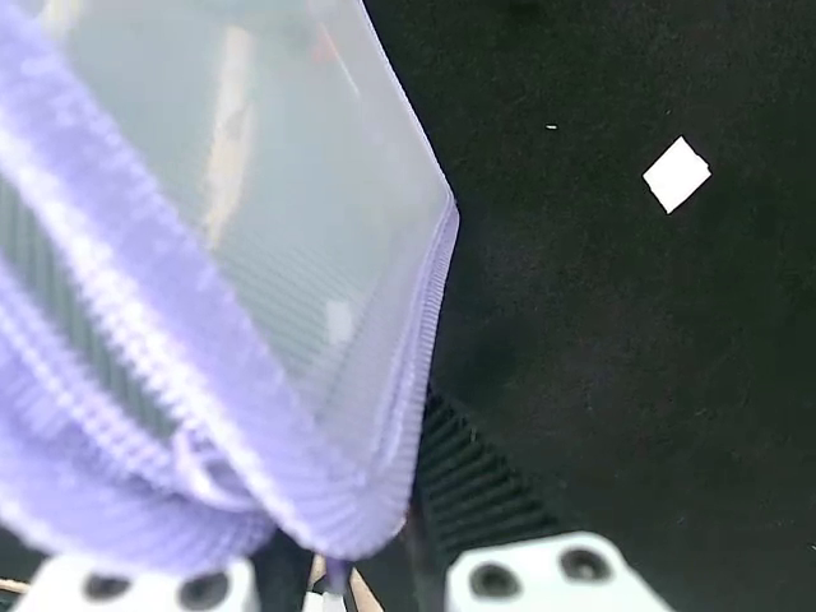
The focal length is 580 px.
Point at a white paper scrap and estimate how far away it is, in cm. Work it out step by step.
Location: (676, 174)
Edge pixels: (654, 196), (696, 154)
Size in pixels = sqrt((696 - 654)^2 + (196 - 154)^2) = 59 px
True size ≈ 2.5 cm
Distance = focal length * true size / size in pixels = 580 * 2.5 / 59 = 24.6 cm
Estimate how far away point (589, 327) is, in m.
0.264
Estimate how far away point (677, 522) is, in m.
0.287
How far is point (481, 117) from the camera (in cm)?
24.2
